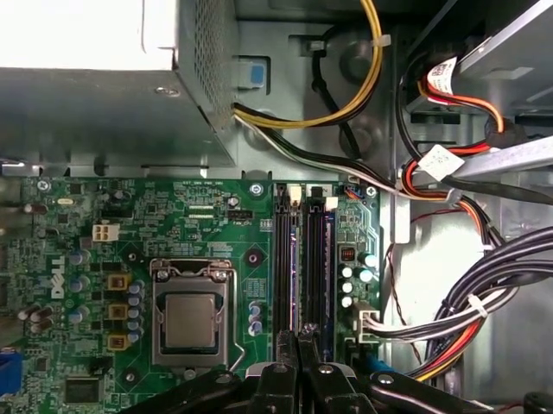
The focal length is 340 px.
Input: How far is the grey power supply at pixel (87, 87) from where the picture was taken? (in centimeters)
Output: about 8.5cm
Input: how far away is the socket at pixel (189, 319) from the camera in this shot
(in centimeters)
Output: about 20.8cm
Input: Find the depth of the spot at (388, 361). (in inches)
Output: about 8.9in
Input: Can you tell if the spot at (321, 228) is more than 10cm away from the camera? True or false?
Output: true
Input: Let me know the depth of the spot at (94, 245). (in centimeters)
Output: about 21.2cm
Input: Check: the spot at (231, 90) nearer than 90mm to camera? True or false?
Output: false
